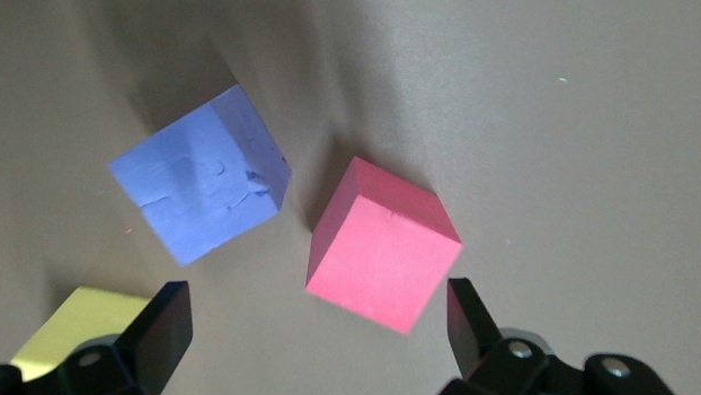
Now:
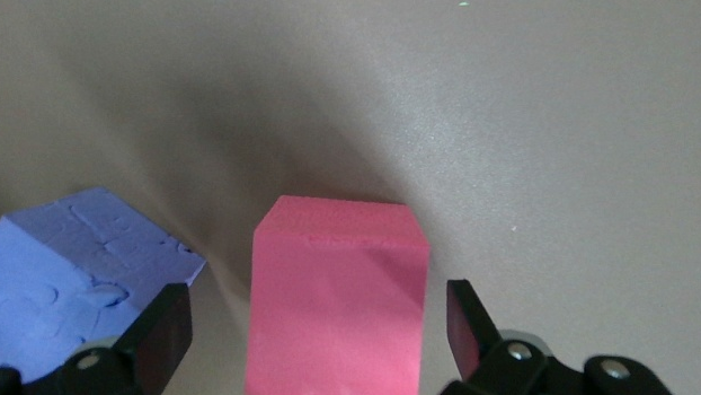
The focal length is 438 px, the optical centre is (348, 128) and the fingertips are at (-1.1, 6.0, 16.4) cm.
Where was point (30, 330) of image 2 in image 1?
[196, 184]
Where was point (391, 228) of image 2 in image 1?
[437, 220]
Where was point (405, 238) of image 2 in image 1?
[446, 231]
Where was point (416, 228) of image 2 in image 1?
[451, 224]
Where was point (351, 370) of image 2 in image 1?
[378, 298]
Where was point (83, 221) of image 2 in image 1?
[240, 118]
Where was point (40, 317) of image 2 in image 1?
[205, 179]
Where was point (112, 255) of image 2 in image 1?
[255, 153]
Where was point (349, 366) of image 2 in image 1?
[379, 295]
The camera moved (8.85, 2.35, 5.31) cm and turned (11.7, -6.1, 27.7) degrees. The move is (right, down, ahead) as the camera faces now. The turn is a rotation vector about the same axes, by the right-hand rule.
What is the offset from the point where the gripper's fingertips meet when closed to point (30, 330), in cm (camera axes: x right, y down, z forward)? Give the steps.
In image 1: (196, 184)
Lens distortion: small
Corrected for the turn = (196, 184) rotated by (-11.7, 6.1, -27.7) degrees = (303, 329)
Parallax in x = 303 - 30 = 273 px
Pixels from centre = 303 - 348 = -45 px
Depth = (focal length × move right - pixels from centre × move ahead) / parallax = (438 × 8.85 - (-45) × 5.31) / 273 = (3876.3 - (-238.95)) / 273 = 4115.25 / 273 = 15.1 cm
Right of the camera = (x - centre x) × depth / focal length = (30 - 348) × 15.1 / 438 = -11.0 cm
Down from the camera = (y - centre y) × depth / focal length = (330 - 128) × 15.1 / 438 = 7.0 cm
Offset = (right, down, depth) - fingertips = (-11.0, 7.0, 15.1) - (-1.1, 6.0, 16.4) = (-9.9, 1.0, -1.3) cm
If I closed now, would that point be between the fingertips? no
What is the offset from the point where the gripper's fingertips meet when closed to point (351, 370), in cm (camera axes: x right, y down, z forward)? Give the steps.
In image 1: (378, 298)
Lens distortion: small
Corrected for the turn = (378, 298) rotated by (-11.7, 6.1, -27.7) degrees = (538, 362)
Parallax in x = 538 - 351 = 187 px
Pixels from centre = 538 - 348 = 190 px
Depth = (focal length × move right - pixels from centre × move ahead) / parallax = (438 × 8.85 - 190 × 5.31) / 187 = (3876.3 - 1008.9) / 187 = 2867.4 / 187 = 15.3 cm
Right of the camera = (x - centre x) × depth / focal length = (351 - 348) × 15.3 / 438 = 0.1 cm
Down from the camera = (y - centre y) × depth / focal length = (370 - 128) × 15.3 / 438 = 8.5 cm
Offset = (right, down, depth) - fingertips = (0.1, 8.5, 15.3) - (-1.1, 6.0, 16.4) = (1.2, 2.5, -1.1) cm
If I closed now, would that point be between the fingertips? no
